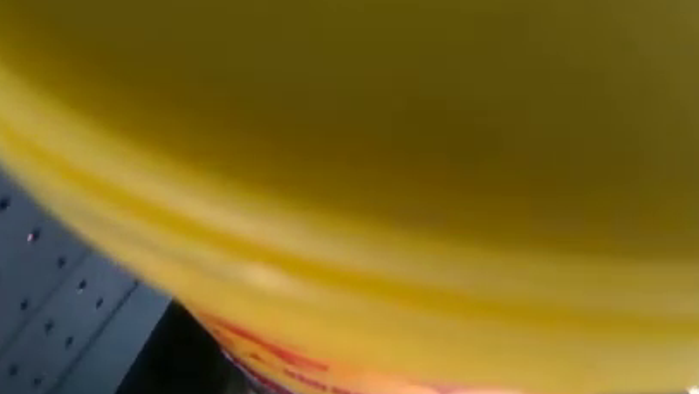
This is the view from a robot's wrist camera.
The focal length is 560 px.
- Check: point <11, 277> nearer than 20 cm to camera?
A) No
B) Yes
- A
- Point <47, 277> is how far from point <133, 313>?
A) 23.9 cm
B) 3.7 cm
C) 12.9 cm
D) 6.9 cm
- D
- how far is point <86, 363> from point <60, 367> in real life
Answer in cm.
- 1.4 cm.
